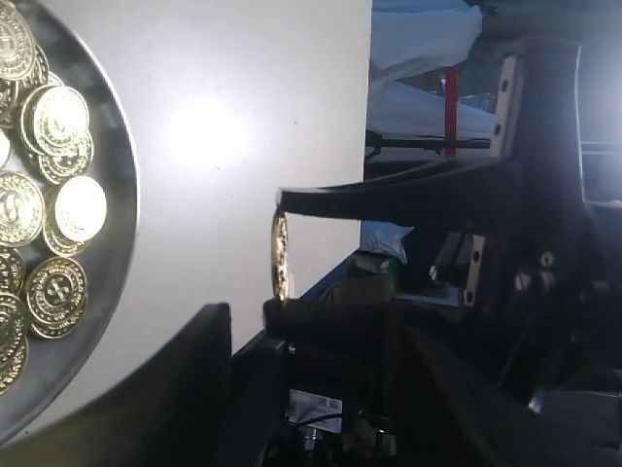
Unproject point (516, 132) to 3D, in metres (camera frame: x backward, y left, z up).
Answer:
(-0.154, -0.066, 0.025)

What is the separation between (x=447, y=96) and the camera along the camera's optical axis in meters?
2.103

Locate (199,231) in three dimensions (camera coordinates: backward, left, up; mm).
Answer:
(-378, 86, -15)

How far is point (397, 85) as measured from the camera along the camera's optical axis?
84.89 inches

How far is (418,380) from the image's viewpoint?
9.4 cm

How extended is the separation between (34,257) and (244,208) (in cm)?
22.8

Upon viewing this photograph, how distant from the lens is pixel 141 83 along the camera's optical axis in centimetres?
30.4

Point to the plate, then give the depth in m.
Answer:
(122, 224), 0.279 m

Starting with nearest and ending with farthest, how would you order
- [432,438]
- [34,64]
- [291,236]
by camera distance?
[432,438], [34,64], [291,236]

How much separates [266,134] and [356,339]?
1.148ft

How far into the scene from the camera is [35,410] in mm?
240

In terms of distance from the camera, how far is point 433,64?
6.126ft

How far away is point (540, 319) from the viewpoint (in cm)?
14.9

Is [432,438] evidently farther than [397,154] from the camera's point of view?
No

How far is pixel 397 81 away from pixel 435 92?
17.5 cm

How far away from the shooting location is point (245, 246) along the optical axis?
1.496ft

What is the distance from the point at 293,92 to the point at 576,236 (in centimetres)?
43.6

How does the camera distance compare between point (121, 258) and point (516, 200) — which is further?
point (121, 258)
